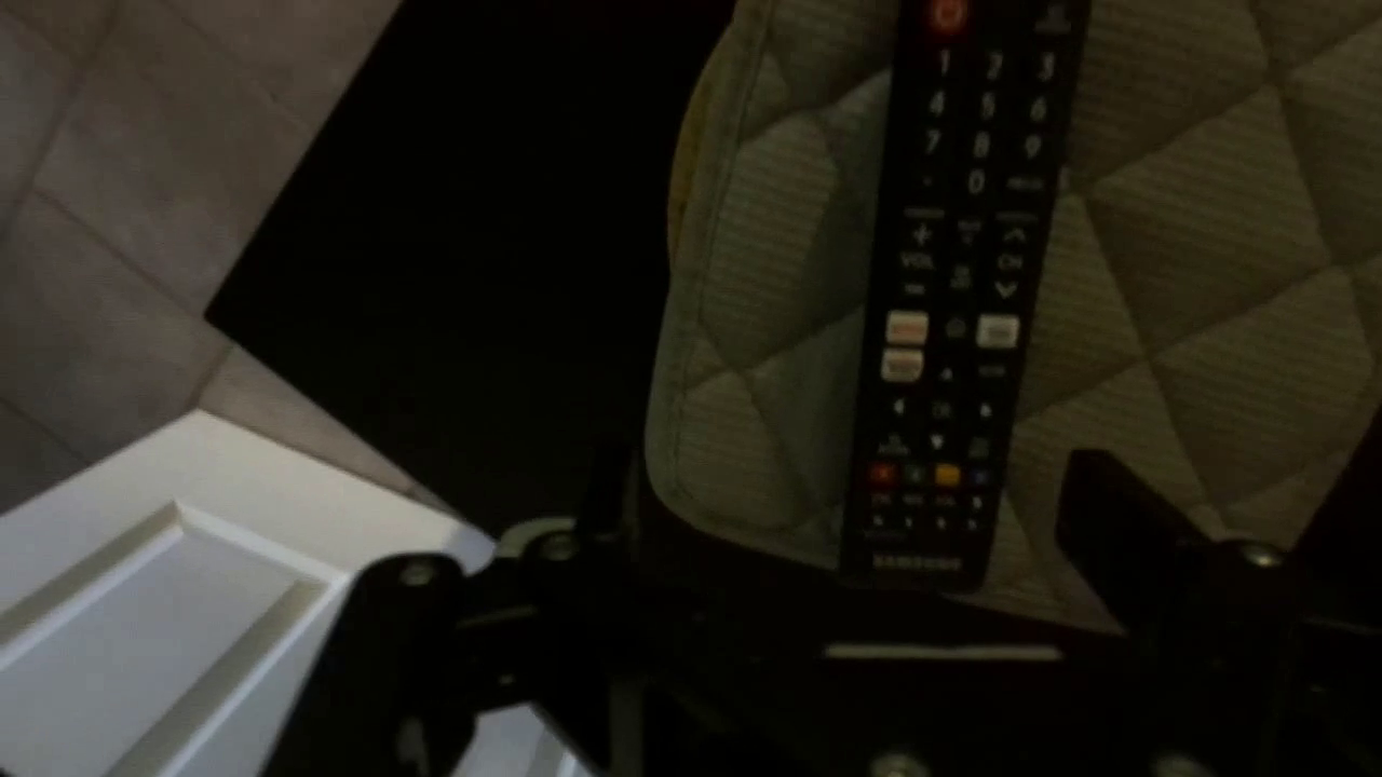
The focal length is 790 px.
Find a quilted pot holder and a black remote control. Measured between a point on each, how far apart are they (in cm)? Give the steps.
Quilted pot holder: pixel (1188, 215), depth ≈ 21.2 cm
Black remote control: pixel (962, 291), depth ≈ 20.1 cm
Offset across the image ≈ 6.8 cm
Depth offset = 21.2 - 20.1 = 1.1 cm
Straight-line distance = √(offset across the image² + depth offset²) = √(6.8² + 1.1²) = 6.9 cm
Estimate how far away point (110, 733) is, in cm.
68.3
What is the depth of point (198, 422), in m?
1.099
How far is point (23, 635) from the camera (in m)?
0.731
